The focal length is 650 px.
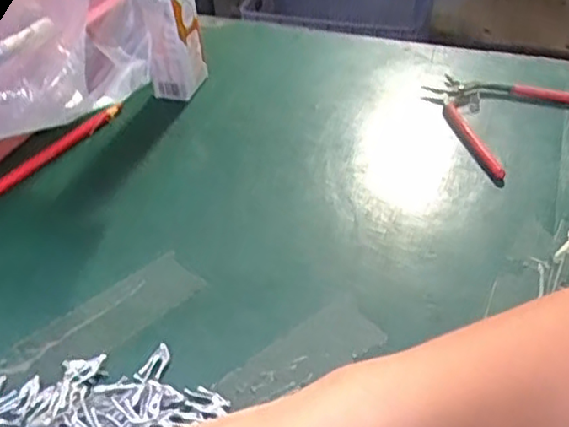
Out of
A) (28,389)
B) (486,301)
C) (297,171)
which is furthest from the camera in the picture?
(297,171)

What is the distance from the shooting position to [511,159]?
0.510 metres

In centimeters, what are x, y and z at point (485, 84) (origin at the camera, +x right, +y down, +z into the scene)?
(18.3, -11.7, 58.2)

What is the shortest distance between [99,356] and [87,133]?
23.7cm

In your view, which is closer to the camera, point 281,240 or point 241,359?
point 241,359

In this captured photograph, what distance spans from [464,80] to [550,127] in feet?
0.298

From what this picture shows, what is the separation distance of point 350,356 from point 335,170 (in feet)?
0.572

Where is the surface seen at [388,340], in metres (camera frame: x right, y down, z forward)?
(0.062, 0.076, 0.387)

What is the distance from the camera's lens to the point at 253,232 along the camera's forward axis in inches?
18.41

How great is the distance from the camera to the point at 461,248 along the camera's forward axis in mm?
439

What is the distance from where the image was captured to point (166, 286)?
428 mm

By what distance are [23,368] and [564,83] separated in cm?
50.3

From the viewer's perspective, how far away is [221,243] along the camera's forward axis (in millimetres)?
459

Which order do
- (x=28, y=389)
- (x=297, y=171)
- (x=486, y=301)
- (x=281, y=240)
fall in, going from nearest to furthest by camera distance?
(x=28, y=389) < (x=486, y=301) < (x=281, y=240) < (x=297, y=171)

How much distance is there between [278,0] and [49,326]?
152.1cm

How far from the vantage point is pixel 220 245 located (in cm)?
45.7

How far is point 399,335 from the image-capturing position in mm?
390

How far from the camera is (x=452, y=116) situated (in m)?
0.560

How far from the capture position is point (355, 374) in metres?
0.273

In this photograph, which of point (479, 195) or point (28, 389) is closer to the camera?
point (28, 389)

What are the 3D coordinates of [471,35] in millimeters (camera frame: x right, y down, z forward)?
(660, -627, 2264)

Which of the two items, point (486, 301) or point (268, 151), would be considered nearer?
point (486, 301)

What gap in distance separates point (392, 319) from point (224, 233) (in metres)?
0.138
